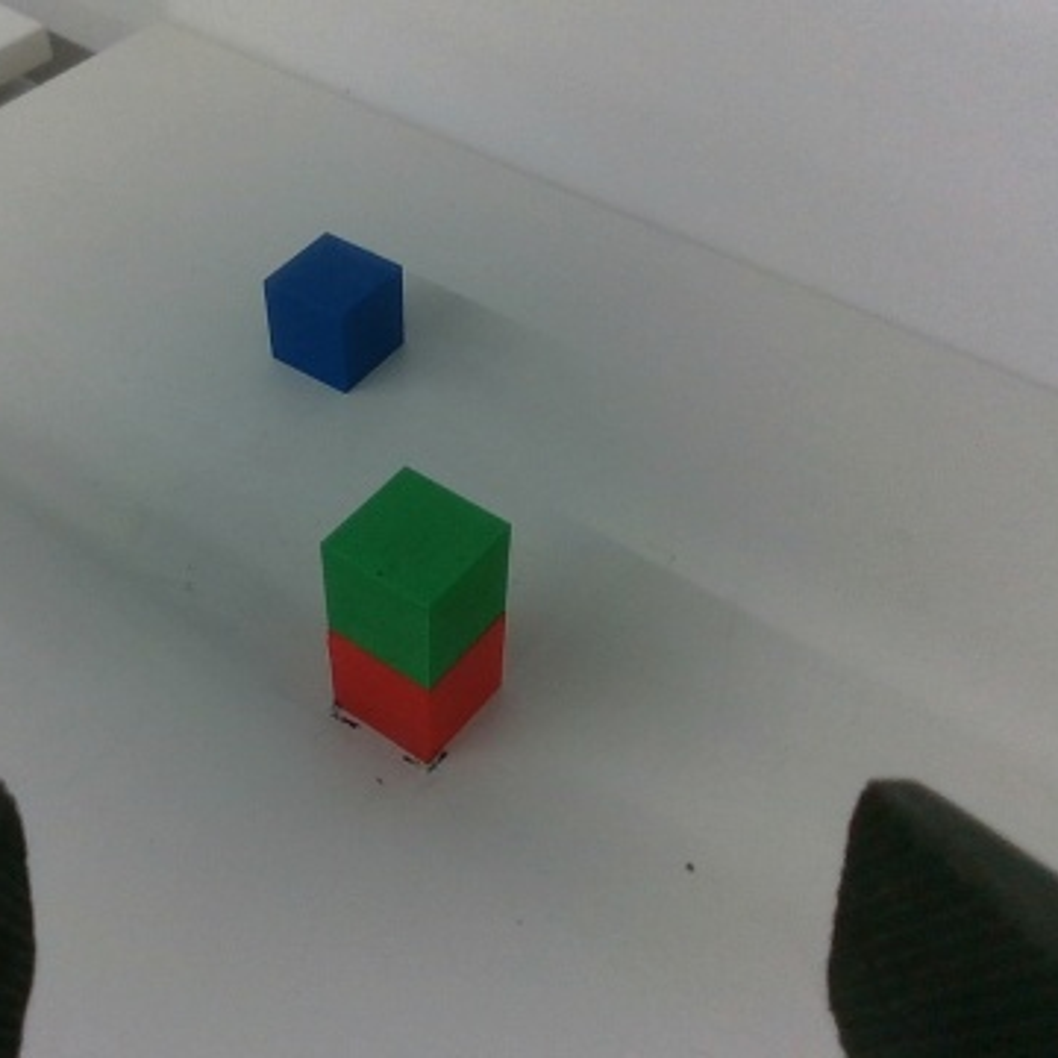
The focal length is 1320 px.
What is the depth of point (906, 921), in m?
0.104
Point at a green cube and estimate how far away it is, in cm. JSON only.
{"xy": [415, 556], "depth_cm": 46.4}
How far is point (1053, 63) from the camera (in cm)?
57.9
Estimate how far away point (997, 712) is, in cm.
53.5
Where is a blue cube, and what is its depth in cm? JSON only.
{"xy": [333, 292], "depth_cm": 65.2}
